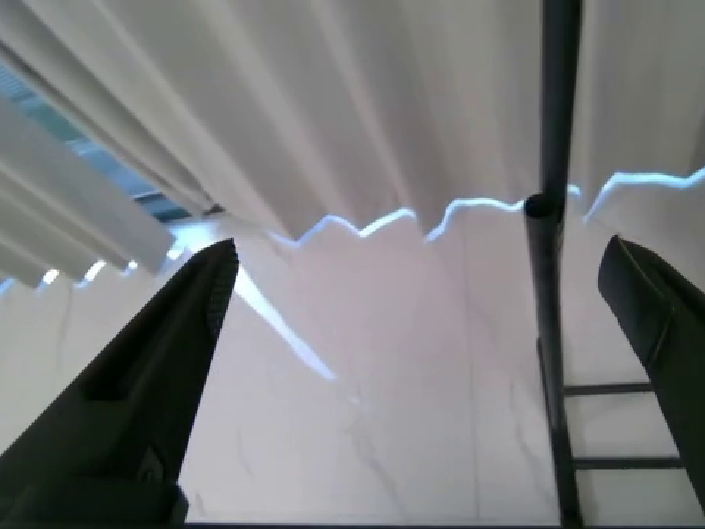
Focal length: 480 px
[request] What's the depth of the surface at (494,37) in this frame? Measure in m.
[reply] 0.885 m
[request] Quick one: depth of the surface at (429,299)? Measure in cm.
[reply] 120.4 cm
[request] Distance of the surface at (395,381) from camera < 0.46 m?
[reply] no
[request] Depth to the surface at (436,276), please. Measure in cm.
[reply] 122.8 cm
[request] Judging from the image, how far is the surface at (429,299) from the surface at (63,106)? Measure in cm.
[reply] 97.9 cm
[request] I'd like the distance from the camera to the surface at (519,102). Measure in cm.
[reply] 100.6 cm
